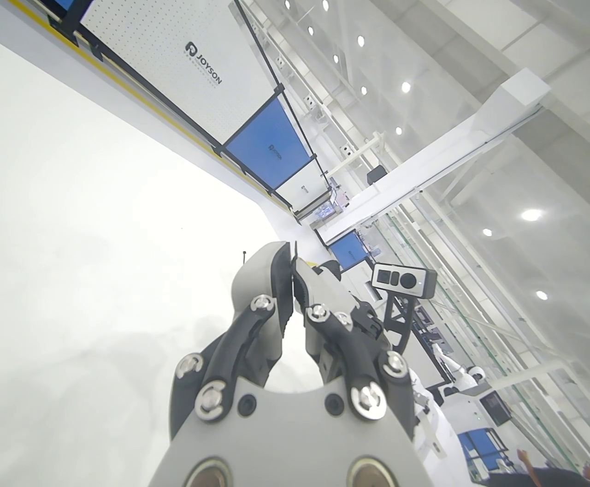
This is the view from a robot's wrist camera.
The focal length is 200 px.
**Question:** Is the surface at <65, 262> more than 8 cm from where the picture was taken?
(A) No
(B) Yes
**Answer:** (B)

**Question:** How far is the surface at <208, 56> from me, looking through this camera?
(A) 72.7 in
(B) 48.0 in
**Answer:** (A)

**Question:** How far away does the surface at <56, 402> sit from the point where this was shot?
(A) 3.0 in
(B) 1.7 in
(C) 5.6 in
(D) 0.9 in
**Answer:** (C)

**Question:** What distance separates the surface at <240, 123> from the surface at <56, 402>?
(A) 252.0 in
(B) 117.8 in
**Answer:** (B)

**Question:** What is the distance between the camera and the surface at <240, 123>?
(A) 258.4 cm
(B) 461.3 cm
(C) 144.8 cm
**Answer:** (A)

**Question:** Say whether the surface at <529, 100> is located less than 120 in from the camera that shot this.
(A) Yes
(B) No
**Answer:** (B)

